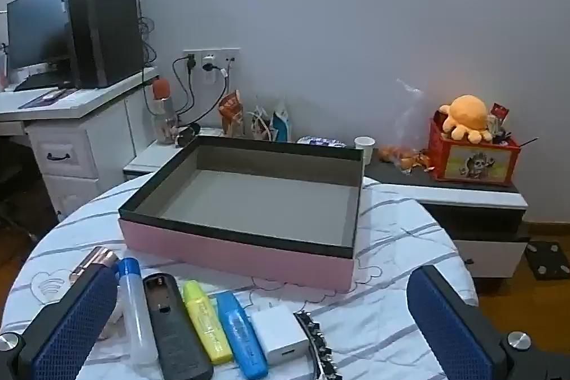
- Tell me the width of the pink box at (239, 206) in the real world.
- About 29.6 cm, judging by the image.
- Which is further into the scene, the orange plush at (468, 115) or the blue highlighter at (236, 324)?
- The orange plush, it's more distant.
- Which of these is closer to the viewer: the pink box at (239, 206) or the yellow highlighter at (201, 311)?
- The yellow highlighter is closest.
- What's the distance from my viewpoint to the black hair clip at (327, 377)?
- It's 24.9 cm away.
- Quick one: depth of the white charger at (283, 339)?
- Around 27.5 cm.
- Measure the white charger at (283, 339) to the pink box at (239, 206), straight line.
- ~24.1 cm
